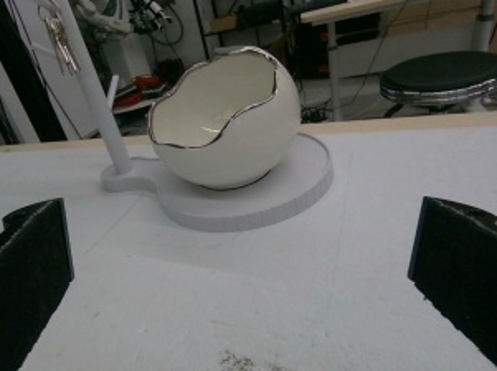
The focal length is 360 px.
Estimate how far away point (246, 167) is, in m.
0.28
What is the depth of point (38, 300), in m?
0.07
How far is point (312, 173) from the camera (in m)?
0.30
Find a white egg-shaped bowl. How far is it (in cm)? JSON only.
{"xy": [241, 79], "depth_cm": 32.6}
